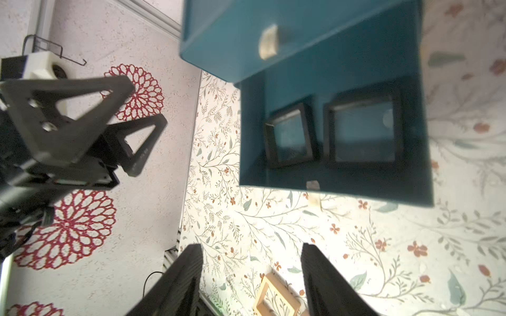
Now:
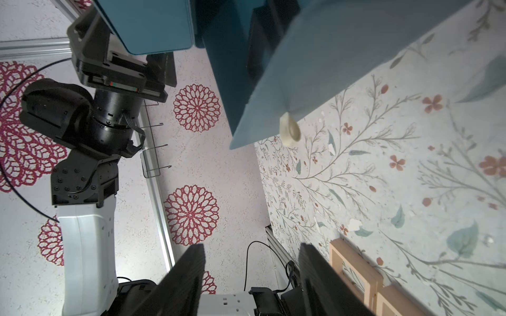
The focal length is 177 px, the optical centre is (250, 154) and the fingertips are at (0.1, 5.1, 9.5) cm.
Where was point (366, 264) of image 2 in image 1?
[290, 294]
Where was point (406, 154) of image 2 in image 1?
[341, 225]
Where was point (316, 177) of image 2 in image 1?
[264, 219]
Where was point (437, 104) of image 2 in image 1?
[365, 206]
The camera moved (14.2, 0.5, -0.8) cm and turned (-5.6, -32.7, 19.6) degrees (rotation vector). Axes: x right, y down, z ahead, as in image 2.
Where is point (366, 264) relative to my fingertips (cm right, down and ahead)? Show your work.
In image 1: (290, 294)
Lens distortion: small
Without the rotation = (290, 294) rotated by (5.6, 32.7, -19.6) degrees = (489, 276)
Parallax in x = 489 - 366 = 123 px
Pixels from centre = 489 - 250 = 239 px
Depth = (focal length × move right - pixels from centre × move ahead) / parallax = (177 × 14.2 - 239 × (-0.8)) / 123 = (2513.4 - (-191.2)) / 123 = 2704.6 / 123 = 22.0 cm
Right of the camera ≈ 14.5 cm
Down from the camera ≈ 12.7 cm
From the fingertips = (right, down, depth) - fingertips = (14.5, 12.7, 22.0) - (0.1, 5.1, 9.5) = (14.4, 7.6, 12.5) cm
Is that point where the fingertips would close? no
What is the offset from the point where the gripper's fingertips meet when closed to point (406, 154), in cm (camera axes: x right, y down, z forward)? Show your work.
In image 1: (341, 225)
Lens distortion: small
Without the rotation = (341, 225) rotated by (5.6, 32.7, -19.6) degrees = (585, 168)
Parallax in x = 585 - 406 = 179 px
Pixels from centre = 585 - 250 = 335 px
Depth = (focal length × move right - pixels from centre × move ahead) / parallax = (177 × 14.2 - 335 × (-0.8)) / 179 = (2513.4 - (-268)) / 179 = 2781.4 / 179 = 15.5 cm
Right of the camera = (x - centre x) × depth / focal length = (406 - 250) × 15.5 / 177 = 13.7 cm
Down from the camera = (y - centre y) × depth / focal length = (154 - 154) × 15.5 / 177 = 0.0 cm
From the fingertips = (right, down, depth) - fingertips = (13.7, 0.0, 15.5) - (0.1, 5.1, 9.5) = (13.6, -5.1, 6.0) cm
Is that point where the fingertips would close? no
